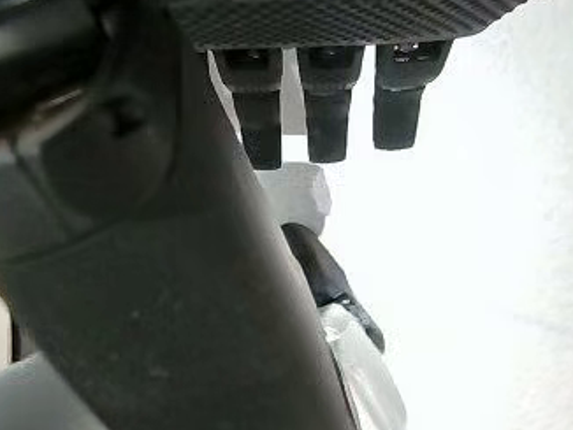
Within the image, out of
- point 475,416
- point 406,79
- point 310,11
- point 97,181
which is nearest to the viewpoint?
point 97,181

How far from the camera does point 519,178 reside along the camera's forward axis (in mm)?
524

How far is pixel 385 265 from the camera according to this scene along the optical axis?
0.565m

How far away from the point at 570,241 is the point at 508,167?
0.093m

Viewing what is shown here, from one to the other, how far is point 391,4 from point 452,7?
0.010 metres

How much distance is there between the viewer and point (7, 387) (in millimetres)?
88

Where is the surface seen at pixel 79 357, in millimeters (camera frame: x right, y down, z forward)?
(-25, 17, 62)

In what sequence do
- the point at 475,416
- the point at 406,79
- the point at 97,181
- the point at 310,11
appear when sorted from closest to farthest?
the point at 97,181 → the point at 310,11 → the point at 406,79 → the point at 475,416

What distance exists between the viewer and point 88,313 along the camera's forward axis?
60 millimetres

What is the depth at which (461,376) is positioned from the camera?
21.34 inches

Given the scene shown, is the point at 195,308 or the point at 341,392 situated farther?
the point at 341,392

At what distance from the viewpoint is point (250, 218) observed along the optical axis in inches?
2.55

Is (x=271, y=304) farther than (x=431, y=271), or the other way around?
(x=431, y=271)

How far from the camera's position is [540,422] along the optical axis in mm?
525

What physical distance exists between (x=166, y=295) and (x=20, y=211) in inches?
0.71

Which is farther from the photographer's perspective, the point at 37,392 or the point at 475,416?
the point at 475,416

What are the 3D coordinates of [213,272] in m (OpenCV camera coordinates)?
(-0.009, 0.007, 0.063)

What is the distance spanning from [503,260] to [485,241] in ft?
0.084

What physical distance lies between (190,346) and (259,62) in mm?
85

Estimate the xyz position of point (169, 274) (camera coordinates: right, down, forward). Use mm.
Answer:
(-14, 7, 61)

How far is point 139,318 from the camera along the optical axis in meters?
0.062

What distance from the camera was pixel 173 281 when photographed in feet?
0.201

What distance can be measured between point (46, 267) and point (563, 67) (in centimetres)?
56.3
